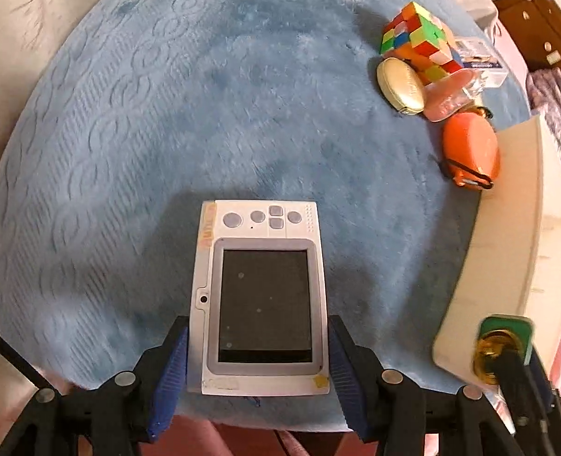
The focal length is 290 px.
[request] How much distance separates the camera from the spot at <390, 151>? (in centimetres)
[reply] 20.9cm
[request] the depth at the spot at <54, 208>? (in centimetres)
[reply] 11.8cm
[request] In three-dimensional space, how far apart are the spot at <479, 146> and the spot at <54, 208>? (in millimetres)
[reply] 341mm
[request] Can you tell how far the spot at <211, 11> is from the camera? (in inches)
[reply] 6.3in
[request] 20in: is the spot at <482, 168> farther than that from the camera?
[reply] No
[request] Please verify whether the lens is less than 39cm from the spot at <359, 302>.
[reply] Yes
